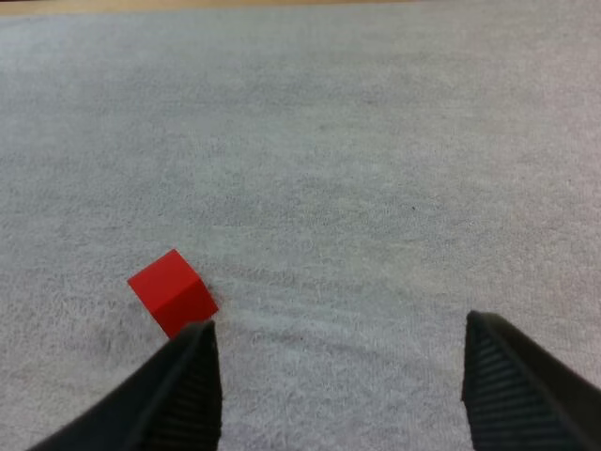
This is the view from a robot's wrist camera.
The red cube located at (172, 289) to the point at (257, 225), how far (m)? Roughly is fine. Roughly 0.10 meters
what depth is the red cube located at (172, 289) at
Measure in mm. Roughly 376 millimeters
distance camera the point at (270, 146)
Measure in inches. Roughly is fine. Roughly 21 inches
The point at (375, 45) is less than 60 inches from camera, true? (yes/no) Yes
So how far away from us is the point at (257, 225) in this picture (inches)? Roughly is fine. Roughly 18 inches
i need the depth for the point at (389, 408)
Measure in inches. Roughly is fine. Roughly 13 inches
